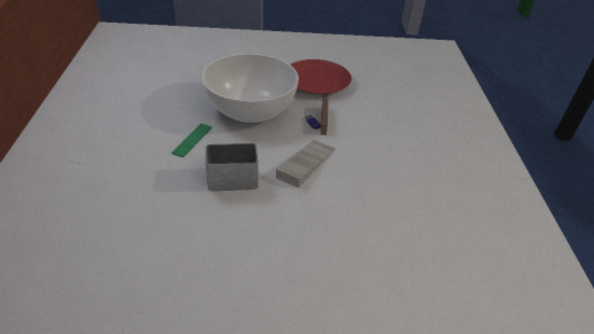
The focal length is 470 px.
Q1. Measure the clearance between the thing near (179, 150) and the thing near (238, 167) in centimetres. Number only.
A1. 6

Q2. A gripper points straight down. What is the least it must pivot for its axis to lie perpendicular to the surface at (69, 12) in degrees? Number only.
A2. 90

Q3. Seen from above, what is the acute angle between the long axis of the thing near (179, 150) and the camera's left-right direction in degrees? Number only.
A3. 68

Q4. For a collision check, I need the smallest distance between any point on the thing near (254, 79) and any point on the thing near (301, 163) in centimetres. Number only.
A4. 8

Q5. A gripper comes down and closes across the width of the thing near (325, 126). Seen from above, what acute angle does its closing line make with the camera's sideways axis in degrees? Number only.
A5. 1

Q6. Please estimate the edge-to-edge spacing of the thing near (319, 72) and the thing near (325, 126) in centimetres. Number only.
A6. 3

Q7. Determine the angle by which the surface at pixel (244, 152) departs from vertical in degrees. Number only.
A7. 0

